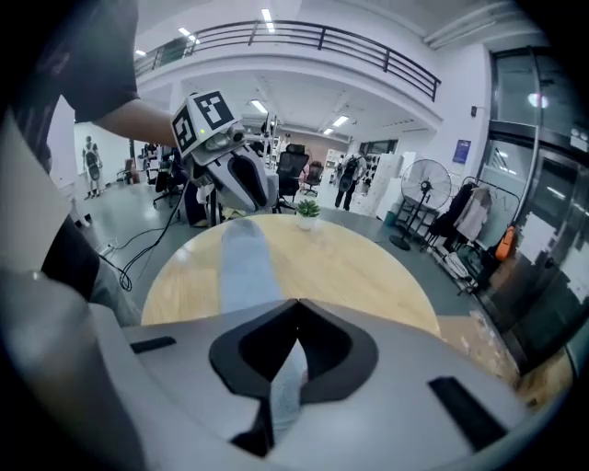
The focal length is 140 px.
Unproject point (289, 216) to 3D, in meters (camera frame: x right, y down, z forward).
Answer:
(-0.034, -0.054, 0.477)

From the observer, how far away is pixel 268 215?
1.491ft

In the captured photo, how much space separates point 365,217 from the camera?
2.965 meters

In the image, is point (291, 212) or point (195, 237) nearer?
point (195, 237)

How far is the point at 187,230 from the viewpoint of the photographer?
4.623ft

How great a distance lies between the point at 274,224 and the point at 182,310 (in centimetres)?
31.0

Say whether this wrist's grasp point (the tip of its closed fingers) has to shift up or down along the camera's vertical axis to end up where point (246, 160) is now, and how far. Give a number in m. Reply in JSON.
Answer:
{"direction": "up", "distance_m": 0.179}

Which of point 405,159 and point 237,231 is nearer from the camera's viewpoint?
point 237,231

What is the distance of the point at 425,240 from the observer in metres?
2.099

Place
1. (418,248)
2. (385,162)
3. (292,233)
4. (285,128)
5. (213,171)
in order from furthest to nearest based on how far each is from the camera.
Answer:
1. (285,128)
2. (385,162)
3. (418,248)
4. (292,233)
5. (213,171)

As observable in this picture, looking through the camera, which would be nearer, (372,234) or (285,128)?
(372,234)

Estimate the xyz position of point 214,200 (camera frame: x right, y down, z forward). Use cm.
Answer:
(-67.2, -25.5, 99.0)

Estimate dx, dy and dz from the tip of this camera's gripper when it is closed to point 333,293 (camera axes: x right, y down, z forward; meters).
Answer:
(0.070, 0.060, 0.131)

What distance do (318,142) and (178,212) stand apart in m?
5.063

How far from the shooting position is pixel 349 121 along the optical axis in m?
3.531

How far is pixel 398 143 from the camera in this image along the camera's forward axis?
2891 mm

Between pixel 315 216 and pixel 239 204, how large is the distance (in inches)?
9.65

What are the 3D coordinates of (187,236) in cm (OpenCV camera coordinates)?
(-127.0, 5.5, 132.2)

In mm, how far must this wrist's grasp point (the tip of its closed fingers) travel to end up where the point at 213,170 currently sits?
192

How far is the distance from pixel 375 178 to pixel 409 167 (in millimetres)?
1146

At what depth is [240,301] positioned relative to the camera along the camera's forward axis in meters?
0.186

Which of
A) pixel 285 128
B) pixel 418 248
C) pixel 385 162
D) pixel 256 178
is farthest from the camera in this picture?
pixel 285 128

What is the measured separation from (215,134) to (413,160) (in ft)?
11.250

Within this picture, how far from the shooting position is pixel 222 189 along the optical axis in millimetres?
192

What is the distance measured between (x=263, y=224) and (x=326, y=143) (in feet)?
18.349

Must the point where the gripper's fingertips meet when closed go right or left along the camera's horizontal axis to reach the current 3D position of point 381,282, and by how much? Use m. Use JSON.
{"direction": "right", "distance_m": 0.194}

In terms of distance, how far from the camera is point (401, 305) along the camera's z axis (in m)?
0.228
